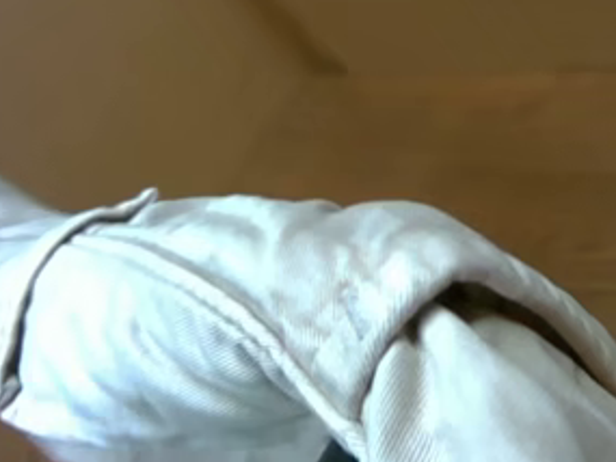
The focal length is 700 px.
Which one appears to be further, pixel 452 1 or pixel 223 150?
pixel 223 150

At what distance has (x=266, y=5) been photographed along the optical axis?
1.147 m

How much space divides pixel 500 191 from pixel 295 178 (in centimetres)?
38.4

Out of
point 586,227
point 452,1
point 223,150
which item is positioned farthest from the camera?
point 223,150

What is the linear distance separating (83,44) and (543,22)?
0.631 metres

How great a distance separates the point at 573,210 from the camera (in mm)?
735

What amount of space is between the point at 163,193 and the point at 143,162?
5.9 centimetres

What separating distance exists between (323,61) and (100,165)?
0.400m

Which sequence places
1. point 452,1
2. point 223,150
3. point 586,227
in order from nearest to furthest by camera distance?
point 586,227 → point 452,1 → point 223,150

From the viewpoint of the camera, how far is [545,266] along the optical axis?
28.12 inches

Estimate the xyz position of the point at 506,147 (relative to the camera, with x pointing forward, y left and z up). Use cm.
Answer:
(85.7, -25.2, 10.5)

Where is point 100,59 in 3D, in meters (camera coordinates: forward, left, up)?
(1.033, 0.290, 0.246)

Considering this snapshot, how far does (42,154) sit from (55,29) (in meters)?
0.172

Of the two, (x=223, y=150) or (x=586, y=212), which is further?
(x=223, y=150)

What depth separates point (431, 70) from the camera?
104.0cm

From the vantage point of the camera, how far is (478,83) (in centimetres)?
97.0

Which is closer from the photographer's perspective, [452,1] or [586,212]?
[586,212]

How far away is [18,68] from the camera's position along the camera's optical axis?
97.5 centimetres

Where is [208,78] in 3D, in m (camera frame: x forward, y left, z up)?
(1.141, 0.154, 0.245)

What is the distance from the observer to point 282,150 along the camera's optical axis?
1.183 meters

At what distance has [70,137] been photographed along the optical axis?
103.3cm

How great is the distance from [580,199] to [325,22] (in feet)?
1.769

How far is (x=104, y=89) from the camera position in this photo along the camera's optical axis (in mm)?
1047
